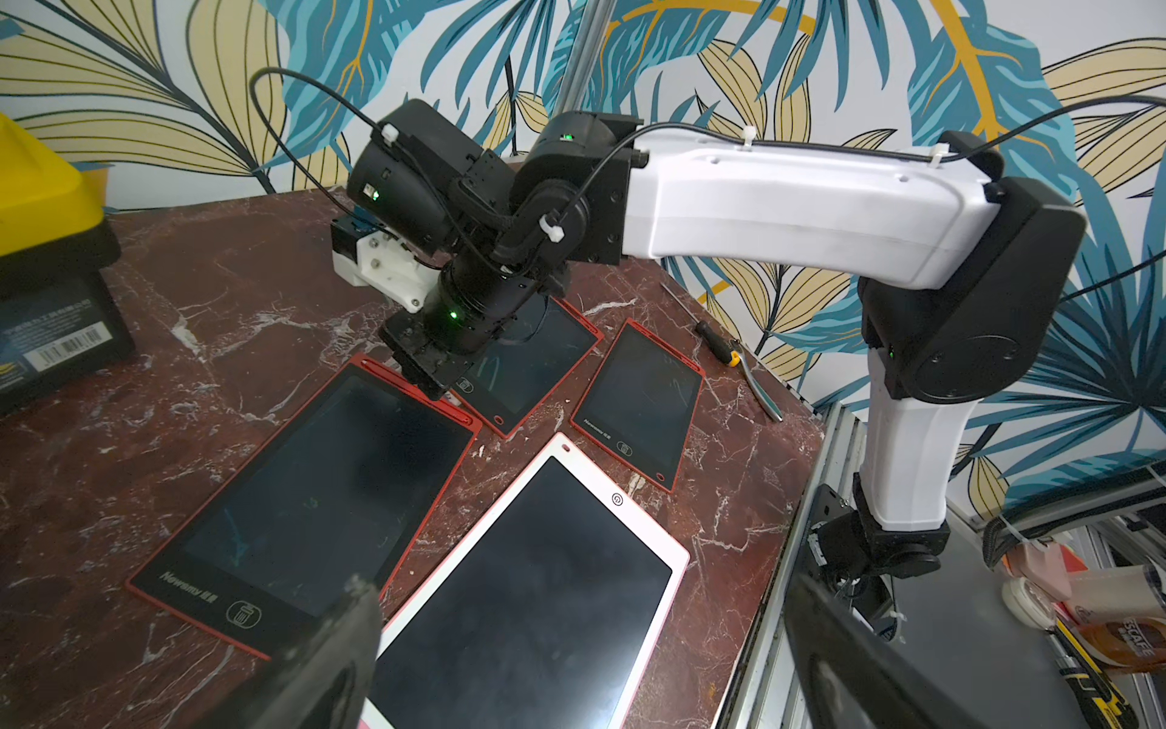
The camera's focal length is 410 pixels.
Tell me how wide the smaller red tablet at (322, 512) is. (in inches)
Somewhere near 5.6 in.
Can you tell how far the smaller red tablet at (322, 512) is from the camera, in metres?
I'd say 0.325 m.
